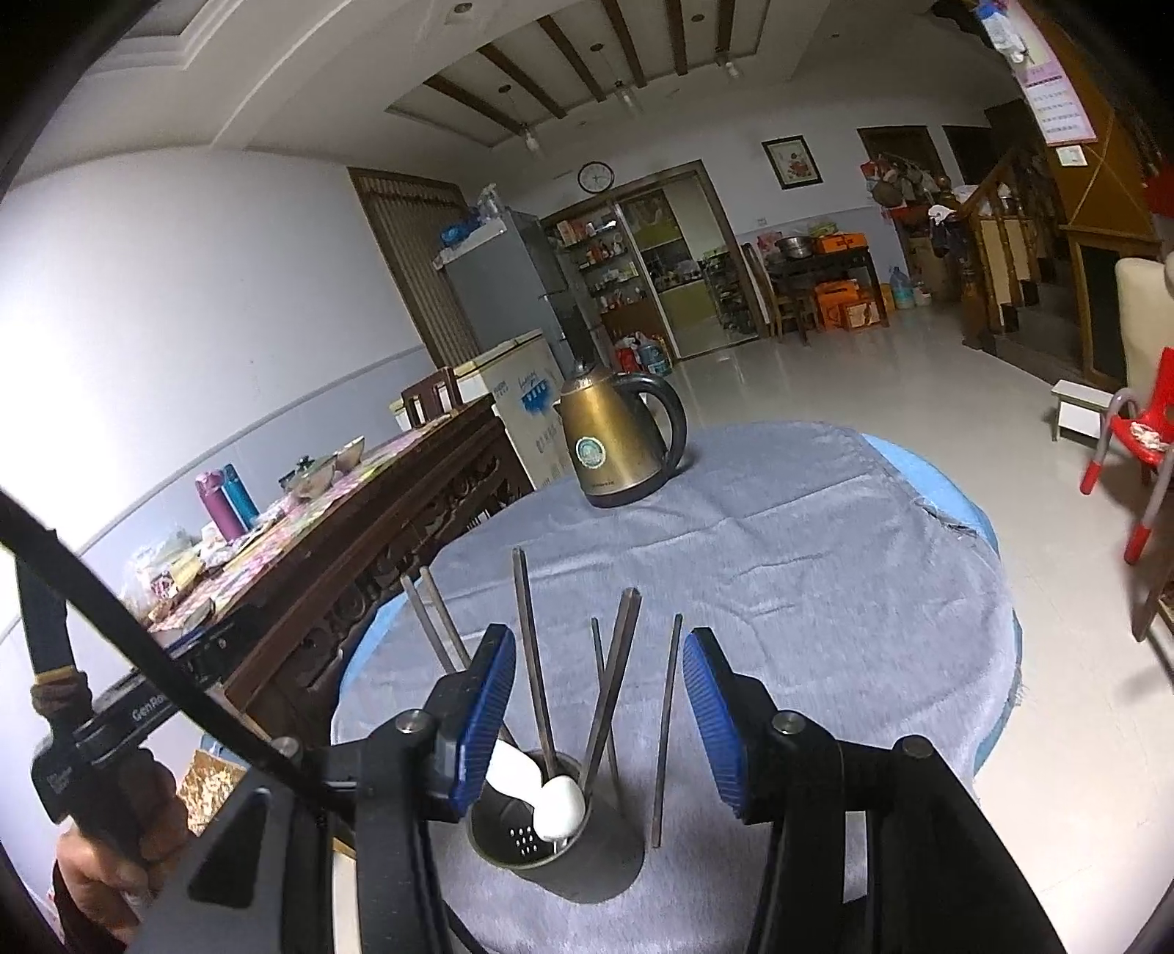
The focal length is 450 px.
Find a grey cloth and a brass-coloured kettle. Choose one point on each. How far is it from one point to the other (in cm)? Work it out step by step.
Grey cloth: at (870, 610), depth ≈ 34.3 cm
Brass-coloured kettle: at (621, 459), depth ≈ 69.4 cm
Gap across the image ≈ 26.8 cm
Depth gap = 69.4 - 34.3 = 35.1 cm
Total distance = sqrt(gap across the image^2 + depth gap^2) = sqrt(26.8^2 + 35.1^2) = 44.2 cm
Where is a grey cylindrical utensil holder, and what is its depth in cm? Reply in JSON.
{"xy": [601, 862], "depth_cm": 20.2}
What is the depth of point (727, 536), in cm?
53.4
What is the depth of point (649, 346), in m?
4.235
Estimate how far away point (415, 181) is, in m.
2.680
